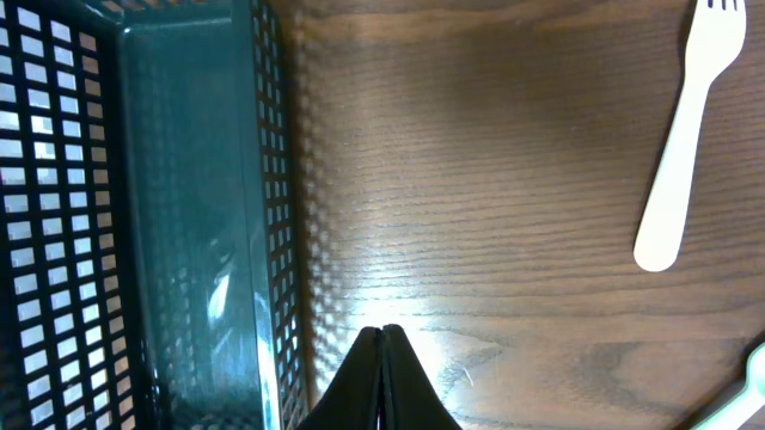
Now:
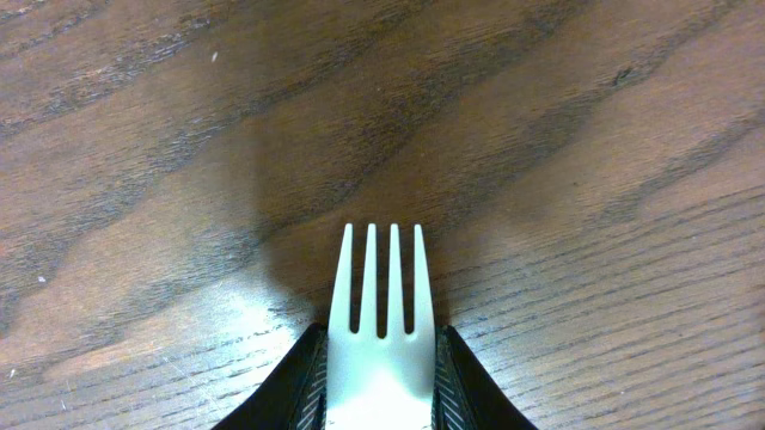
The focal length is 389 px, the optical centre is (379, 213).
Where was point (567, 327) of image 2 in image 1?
out of view
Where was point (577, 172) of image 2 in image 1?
out of view
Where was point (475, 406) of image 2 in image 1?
on the gripper
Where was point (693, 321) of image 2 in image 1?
out of view
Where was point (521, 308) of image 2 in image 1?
out of view
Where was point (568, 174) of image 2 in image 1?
out of view
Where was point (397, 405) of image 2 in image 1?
[724, 53]
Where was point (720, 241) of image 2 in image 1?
out of view
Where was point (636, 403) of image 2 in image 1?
out of view
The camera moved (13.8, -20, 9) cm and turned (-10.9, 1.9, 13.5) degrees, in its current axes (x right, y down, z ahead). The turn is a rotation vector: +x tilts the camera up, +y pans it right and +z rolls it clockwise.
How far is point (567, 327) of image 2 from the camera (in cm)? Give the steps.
Same point in image 1: out of view, so can't triangulate
Estimated depth: about 9.5 cm
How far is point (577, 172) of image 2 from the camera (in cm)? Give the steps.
Same point in image 1: out of view, so can't triangulate
Estimated depth: about 8.4 cm
